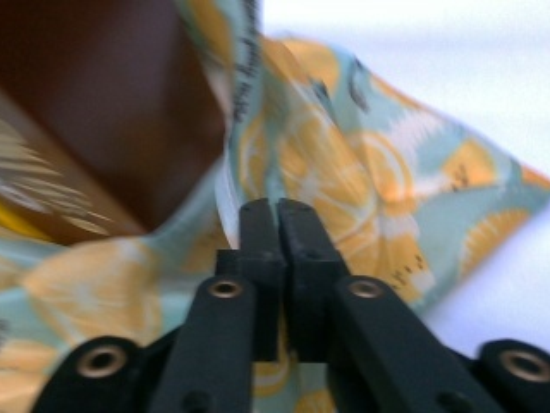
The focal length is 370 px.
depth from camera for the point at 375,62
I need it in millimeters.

The point at 375,62 sits 211 millimeters from the camera.

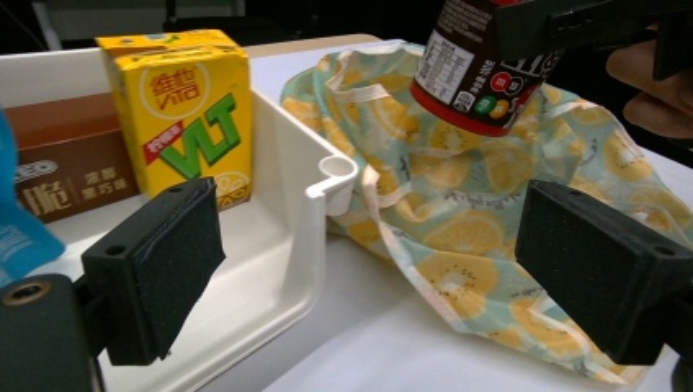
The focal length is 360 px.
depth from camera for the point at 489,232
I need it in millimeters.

The point at 489,232 sits 206 millimeters from the camera.

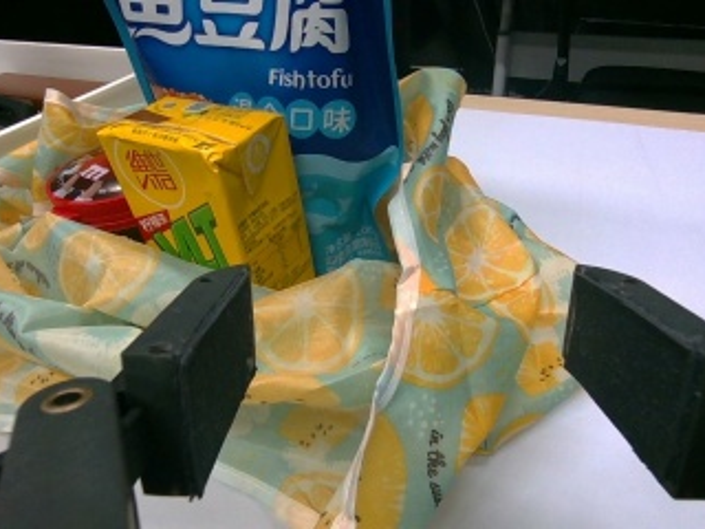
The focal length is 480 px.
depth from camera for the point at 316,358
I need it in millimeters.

The point at 316,358 sits 176 millimeters from the camera.

